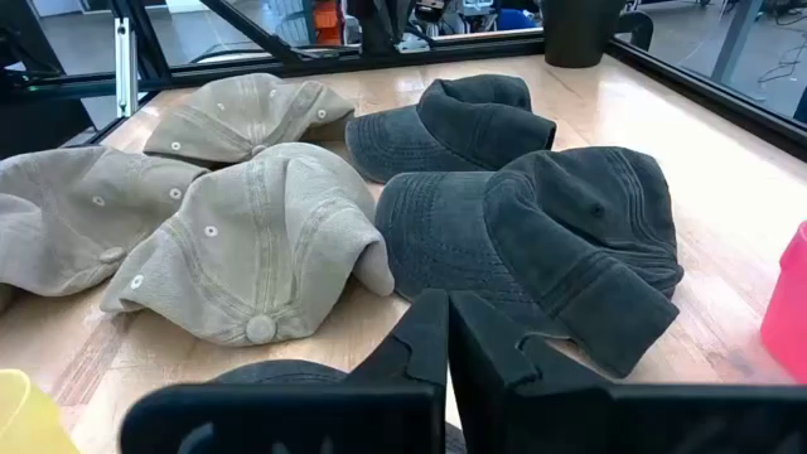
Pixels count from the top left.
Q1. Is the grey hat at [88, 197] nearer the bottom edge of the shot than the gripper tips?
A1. no

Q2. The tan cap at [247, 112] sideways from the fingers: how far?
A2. left 16.7 centimeters

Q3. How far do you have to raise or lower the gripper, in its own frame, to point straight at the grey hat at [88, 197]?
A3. down 3.5 centimeters

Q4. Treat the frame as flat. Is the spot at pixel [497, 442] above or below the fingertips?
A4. below

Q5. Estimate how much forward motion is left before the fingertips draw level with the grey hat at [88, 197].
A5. about 21.8 centimeters

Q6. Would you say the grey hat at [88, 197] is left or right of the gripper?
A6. left

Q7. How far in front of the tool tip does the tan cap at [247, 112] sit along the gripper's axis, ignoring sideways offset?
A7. about 32.6 centimeters

